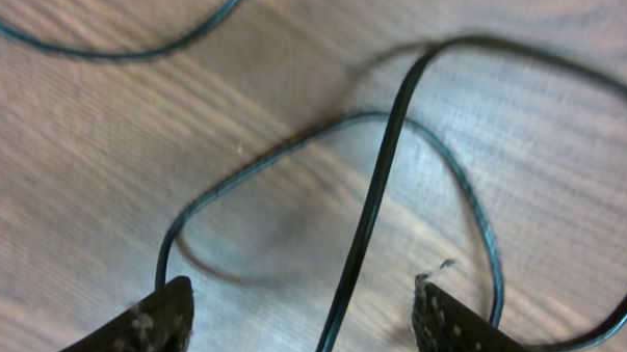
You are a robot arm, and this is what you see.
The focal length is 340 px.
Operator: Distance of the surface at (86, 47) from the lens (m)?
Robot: 0.159
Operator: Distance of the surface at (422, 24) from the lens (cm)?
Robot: 15.5
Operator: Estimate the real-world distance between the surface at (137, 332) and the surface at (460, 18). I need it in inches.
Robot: 6.7
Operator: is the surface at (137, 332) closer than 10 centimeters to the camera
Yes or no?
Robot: Yes.
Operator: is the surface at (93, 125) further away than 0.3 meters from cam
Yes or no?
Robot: No.
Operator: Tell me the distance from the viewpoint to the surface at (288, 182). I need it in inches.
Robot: 6.6
